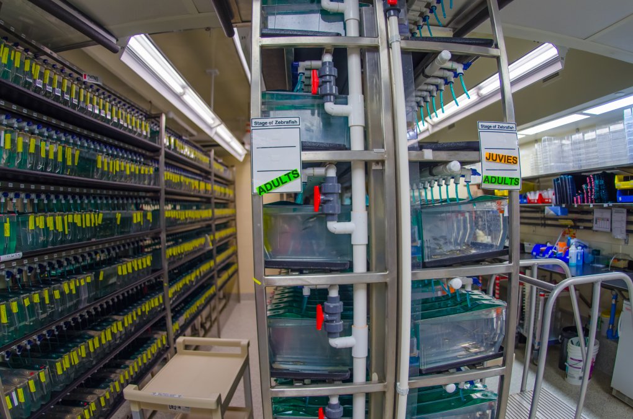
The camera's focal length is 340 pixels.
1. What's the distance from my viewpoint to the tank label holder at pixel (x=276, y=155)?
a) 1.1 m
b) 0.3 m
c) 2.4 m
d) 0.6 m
a
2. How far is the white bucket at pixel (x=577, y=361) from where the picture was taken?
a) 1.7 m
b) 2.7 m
b
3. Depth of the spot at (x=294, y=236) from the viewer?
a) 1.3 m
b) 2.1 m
a
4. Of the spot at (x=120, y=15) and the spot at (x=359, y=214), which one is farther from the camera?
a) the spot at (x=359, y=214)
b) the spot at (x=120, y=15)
b
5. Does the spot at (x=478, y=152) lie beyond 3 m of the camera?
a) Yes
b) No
b
